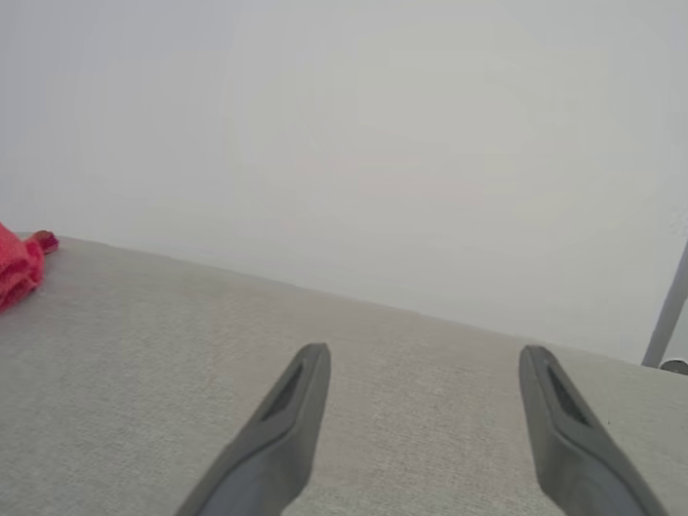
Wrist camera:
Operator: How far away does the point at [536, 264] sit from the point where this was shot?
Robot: 23.7in
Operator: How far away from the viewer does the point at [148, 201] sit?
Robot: 31.5in
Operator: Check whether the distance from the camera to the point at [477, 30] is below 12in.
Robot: No
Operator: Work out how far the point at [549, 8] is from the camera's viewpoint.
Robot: 20.0in
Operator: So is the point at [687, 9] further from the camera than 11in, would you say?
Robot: Yes
